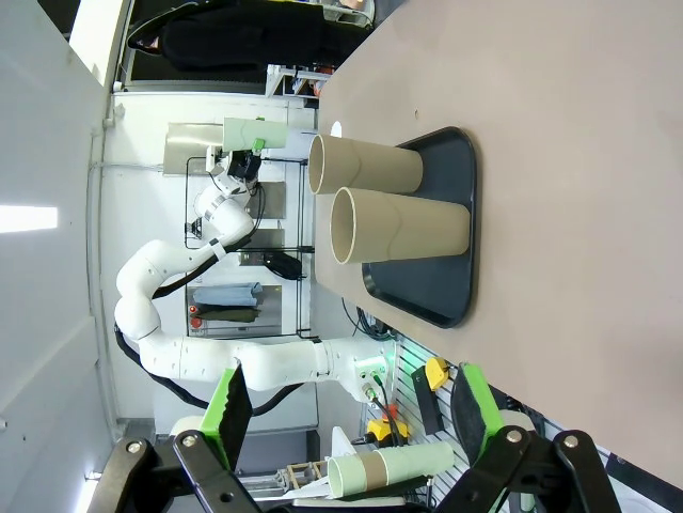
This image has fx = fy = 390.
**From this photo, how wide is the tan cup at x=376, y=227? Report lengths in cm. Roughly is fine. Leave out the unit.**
7

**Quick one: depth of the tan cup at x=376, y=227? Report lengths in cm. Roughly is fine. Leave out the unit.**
40

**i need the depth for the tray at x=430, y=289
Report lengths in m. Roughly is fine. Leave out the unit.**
0.55

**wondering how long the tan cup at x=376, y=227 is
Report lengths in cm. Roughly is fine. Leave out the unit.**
17

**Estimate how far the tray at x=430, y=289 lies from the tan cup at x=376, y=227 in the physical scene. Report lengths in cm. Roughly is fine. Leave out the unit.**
19

